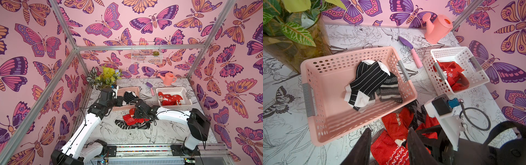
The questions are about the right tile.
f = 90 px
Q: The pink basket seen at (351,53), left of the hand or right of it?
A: left
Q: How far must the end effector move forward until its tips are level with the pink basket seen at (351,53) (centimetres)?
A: 24.9
